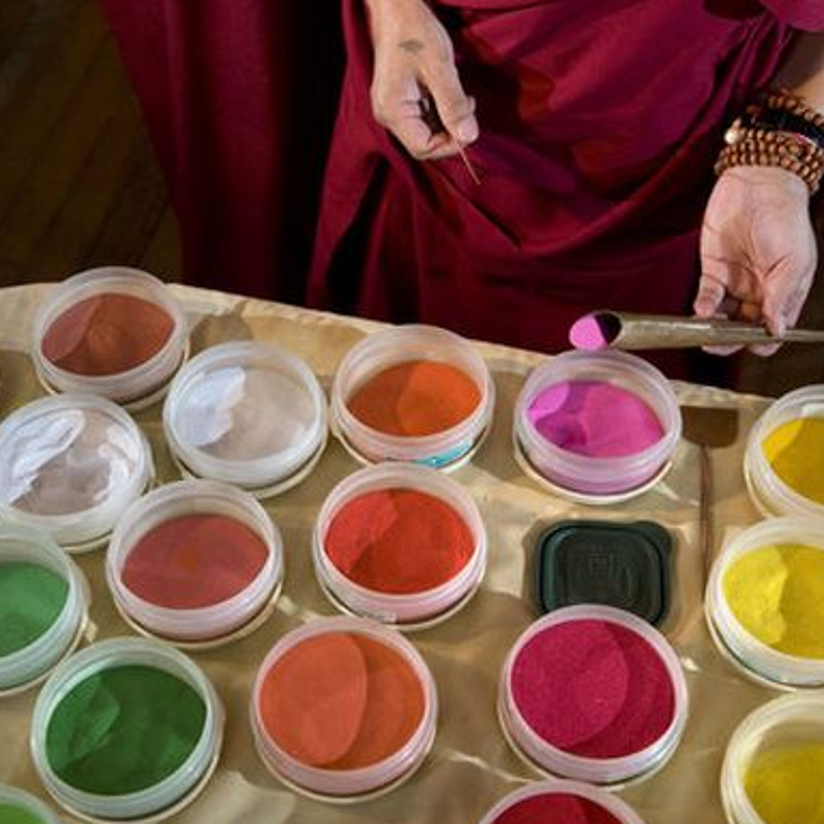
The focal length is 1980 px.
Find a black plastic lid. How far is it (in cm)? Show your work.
Location: (606, 567)
Edges: (535, 563), (672, 571)
Size in the image = sqrt((672 - 535)**2 + (571 - 563)**2) = 137 px
True size ~ 8.4 cm
Distance = focal length * true size / size in the image = 1980 * 8.4 / 137 = 121.4 cm
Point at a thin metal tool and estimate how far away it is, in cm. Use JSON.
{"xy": [687, 333], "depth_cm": 124.6}
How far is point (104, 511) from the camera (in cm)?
122.1
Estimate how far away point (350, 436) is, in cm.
125.4
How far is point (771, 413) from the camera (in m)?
1.25
